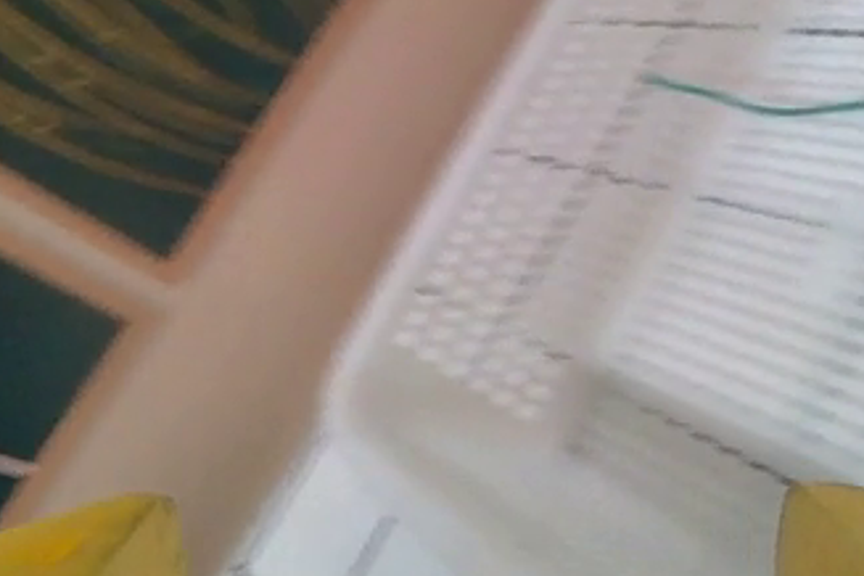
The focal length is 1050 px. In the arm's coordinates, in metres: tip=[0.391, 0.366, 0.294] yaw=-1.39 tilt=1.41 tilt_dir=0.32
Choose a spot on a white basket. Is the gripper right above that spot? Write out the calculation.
White basket: at (653, 307)
Where the gripper would land: below the image
Offset right in the image ≈ -0.123 m
Offset up in the image ≈ 0.285 m
Image right, in the arm's axes = (cos(yaw), sin(yaw)) = (cos(-1.39), sin(-1.39)) = (0.180, -0.984)
Image up, in the arm's axes = (-sin(yaw), cos(yaw)) = (0.984, 0.180)
Move = offset right × image right + offset up × image up = -0.123 × (0.180, -0.984) + 0.285 × (0.984, 0.180) = (0.258, 0.172) m
Target = tip + move = (0.391, 0.366) + (0.258, 0.172) = (0.649, 0.538) m
Length of the move = √(0.258² + 0.172²) = 0.310 m
Lined up (within 0.02 m)? 0.310 ≥ 0.02, so no
